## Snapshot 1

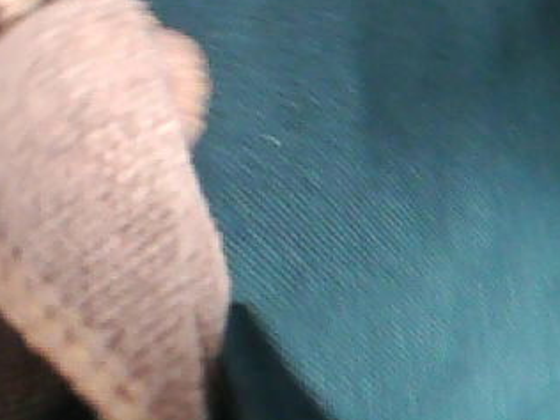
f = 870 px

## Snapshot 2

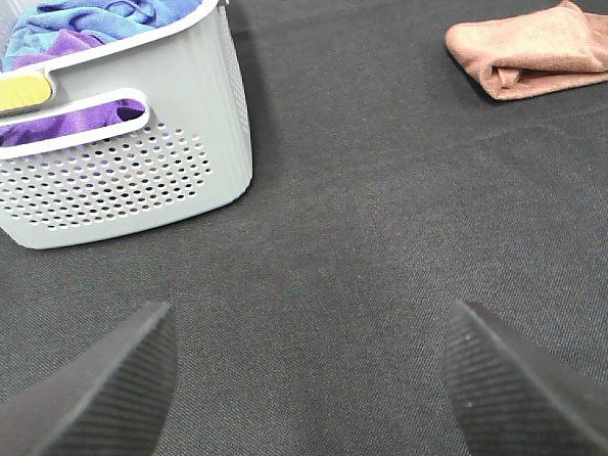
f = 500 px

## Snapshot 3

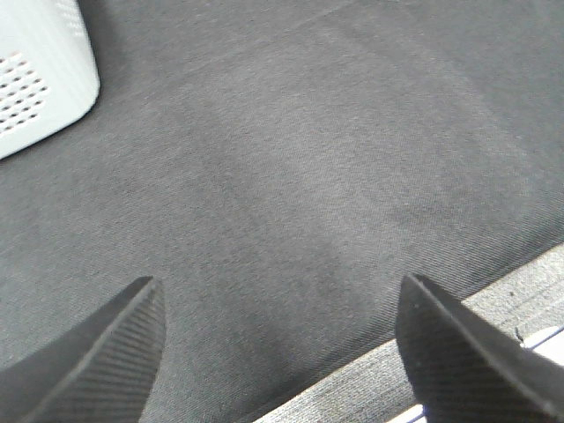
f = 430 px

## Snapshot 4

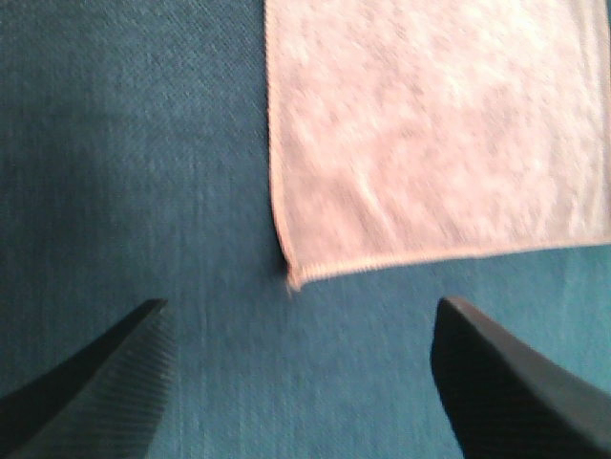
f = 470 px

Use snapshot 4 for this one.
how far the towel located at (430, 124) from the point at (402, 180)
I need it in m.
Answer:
0.040
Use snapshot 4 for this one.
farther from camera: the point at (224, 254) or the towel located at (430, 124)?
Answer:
towel located at (430, 124)
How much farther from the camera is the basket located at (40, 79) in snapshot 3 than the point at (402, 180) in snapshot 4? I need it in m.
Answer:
0.093
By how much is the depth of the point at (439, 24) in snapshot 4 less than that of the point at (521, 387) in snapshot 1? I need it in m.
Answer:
0.041
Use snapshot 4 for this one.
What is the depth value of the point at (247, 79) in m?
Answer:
0.194
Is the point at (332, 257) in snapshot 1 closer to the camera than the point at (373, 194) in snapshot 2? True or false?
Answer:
True
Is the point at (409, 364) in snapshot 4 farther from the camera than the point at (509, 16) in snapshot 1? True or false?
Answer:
False
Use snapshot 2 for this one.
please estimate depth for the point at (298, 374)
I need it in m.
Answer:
0.377
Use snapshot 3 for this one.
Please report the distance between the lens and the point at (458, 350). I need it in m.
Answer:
0.087
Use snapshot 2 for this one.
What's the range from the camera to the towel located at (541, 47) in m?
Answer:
0.532
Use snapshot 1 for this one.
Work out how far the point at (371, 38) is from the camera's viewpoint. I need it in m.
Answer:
0.239
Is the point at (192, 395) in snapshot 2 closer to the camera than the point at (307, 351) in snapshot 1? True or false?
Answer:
False
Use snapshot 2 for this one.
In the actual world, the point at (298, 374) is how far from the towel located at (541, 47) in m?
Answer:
0.425
